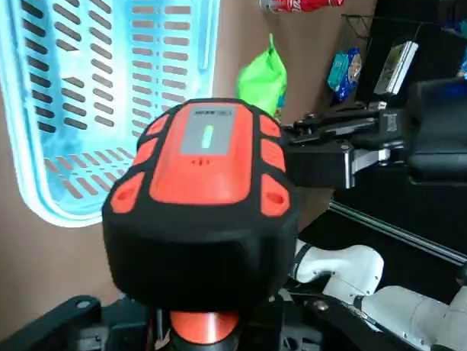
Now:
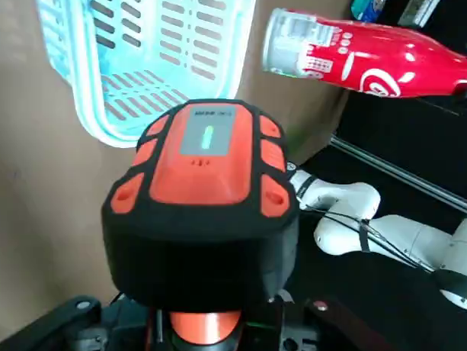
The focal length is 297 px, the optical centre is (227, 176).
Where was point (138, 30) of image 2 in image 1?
[111, 112]
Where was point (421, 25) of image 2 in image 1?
[395, 92]
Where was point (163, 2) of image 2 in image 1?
[133, 86]
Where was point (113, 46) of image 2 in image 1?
[84, 128]
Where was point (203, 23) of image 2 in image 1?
[167, 102]
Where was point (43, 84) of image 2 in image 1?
[10, 166]
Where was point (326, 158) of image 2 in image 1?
[325, 223]
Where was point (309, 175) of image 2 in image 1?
[304, 244]
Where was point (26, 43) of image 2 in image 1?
out of view
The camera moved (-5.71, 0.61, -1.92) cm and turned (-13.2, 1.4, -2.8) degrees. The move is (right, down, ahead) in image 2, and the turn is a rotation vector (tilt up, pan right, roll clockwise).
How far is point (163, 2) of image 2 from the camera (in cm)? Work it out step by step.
Same point in image 1: (133, 86)
Lens distortion: small
With the camera's turn undone = (133, 86) rotated by (13.2, -1.4, 2.8) degrees = (121, -3)
Parallax in x = 121 − 163 = -42 px
Pixels from centre = 121 − 227 = -106 px
Depth = (focal length × move right − pixels from centre × move ahead) / parallax = (297 × (-5.71) − (-106) × (-1.92)) / (-42) = (-1695.87 − 203.52) / (-42) = -1899.39 / (-42) = 45.2 cm
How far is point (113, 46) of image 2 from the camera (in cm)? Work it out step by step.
Same point in image 1: (84, 128)
Lens distortion: small
With the camera's turn undone = (84, 128) rotated by (13.2, -1.4, 2.8) degrees = (69, 45)
Parallax in x = 69 − 113 = -44 px
Pixels from centre = 69 − 227 = -158 px
Depth = (focal length × move right − pixels from centre × move ahead) / parallax = (297 × (-5.71) − (-158) × (-1.92)) / (-44) = (-1695.87 − 303.36) / (-44) = -1999.23 / (-44) = 45.4 cm
